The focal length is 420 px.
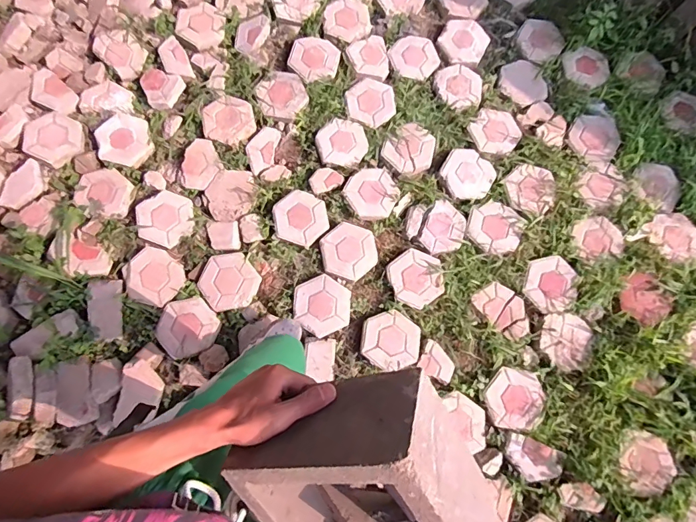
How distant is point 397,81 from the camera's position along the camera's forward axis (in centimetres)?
167.9

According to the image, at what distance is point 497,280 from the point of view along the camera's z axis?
5.066 ft

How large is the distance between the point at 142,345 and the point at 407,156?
3.910 feet

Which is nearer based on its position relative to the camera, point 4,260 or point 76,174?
point 4,260

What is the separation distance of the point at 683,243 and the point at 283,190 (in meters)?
1.479

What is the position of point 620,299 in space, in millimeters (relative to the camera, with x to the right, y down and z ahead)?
(963, 134, 1539)

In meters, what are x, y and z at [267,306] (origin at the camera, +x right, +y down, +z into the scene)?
(-0.293, 0.164, 1.491)

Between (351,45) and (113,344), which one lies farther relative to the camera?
(351,45)

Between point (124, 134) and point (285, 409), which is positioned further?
point (124, 134)

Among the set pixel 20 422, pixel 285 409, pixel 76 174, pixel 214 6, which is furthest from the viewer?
pixel 214 6

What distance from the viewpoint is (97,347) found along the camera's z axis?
136.1cm

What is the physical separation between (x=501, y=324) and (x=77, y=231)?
1545mm

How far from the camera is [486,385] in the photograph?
1.482 meters

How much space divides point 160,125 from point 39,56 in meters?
0.578

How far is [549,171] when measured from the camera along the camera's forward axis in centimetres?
163.4

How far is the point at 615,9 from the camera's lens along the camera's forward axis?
5.202ft

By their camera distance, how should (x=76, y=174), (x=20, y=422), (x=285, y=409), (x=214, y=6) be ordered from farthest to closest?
(x=214, y=6) → (x=76, y=174) → (x=20, y=422) → (x=285, y=409)

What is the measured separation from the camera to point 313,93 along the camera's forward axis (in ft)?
5.428

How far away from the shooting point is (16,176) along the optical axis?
1.465 metres

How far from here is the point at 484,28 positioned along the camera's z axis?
1757 mm

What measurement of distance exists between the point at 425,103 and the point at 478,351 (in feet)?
3.191

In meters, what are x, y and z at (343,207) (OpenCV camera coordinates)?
(-0.021, -0.206, 1.577)

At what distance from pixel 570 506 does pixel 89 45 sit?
241.9 centimetres
